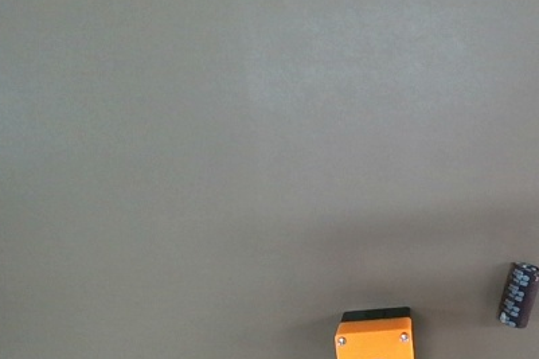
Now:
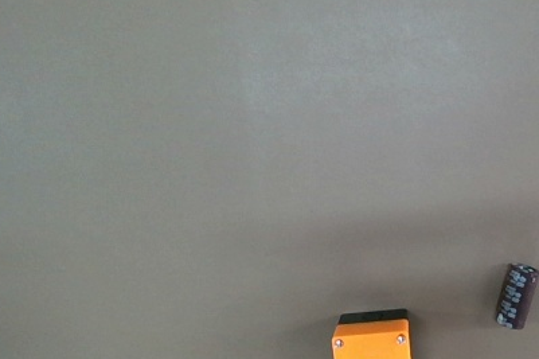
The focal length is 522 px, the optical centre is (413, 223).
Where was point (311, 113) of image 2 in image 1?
[315, 110]
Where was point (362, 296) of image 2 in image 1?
[365, 294]
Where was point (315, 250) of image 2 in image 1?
[318, 248]
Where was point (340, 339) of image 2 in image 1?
[343, 337]
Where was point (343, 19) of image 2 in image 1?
[348, 16]
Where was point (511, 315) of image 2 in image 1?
[514, 313]
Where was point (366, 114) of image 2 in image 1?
[370, 112]
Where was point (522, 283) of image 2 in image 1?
[525, 281]
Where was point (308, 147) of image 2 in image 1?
[312, 144]
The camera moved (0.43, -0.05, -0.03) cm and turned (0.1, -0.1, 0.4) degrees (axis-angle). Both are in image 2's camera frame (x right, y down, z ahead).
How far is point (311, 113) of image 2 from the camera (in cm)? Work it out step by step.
In image 1: (315, 110)
Lens distortion: small
Corrected for the turn = (315, 110) rotated by (-0.1, 0.1, -0.4) degrees = (315, 112)
Disparity in x = 315 - 311 = 4 px, too small to triangulate
Estimated depth ~ 50.5 cm
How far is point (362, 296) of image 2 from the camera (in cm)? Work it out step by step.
In image 1: (365, 294)
Lens distortion: small
Corrected for the turn = (365, 294) rotated by (-0.1, 0.1, -0.4) degrees = (366, 295)
Disparity in x = 366 - 362 = 4 px, too small to triangulate
Estimated depth ~ 54.2 cm
